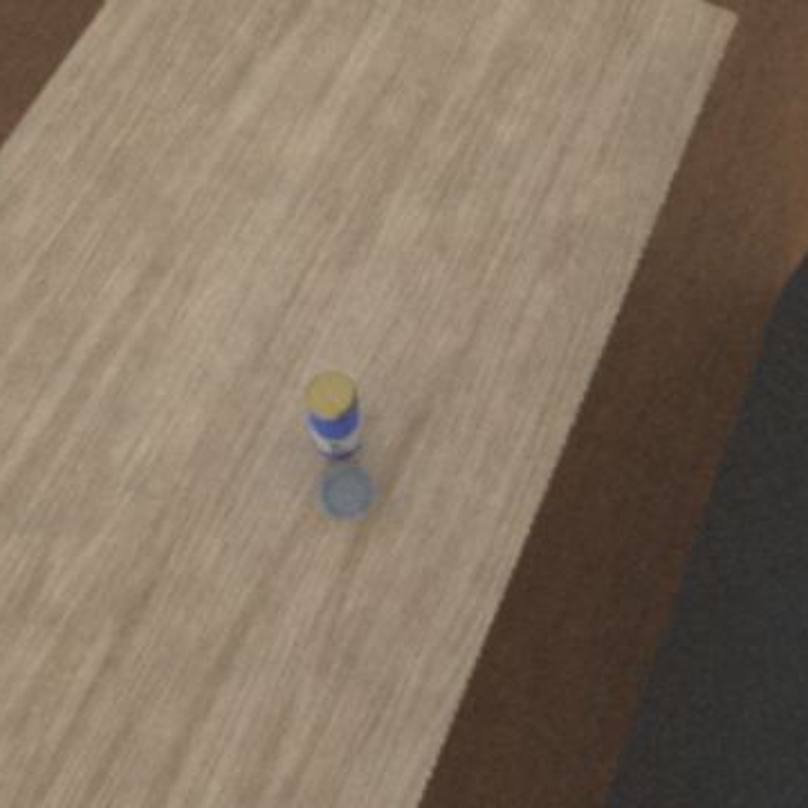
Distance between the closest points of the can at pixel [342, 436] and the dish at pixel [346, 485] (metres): 0.009
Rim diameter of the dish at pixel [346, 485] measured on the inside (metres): 0.057
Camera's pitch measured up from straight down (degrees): 22
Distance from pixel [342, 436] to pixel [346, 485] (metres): 0.080
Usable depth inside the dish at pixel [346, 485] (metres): 0.011
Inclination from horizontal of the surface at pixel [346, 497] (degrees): 1
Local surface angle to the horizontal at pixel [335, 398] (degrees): 1
